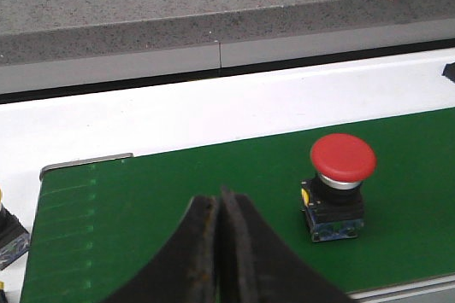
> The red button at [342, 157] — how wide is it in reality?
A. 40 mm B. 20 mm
A.
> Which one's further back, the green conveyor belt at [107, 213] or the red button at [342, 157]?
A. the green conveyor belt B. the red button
A.
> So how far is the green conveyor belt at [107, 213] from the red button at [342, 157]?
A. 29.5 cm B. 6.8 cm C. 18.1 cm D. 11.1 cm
C.
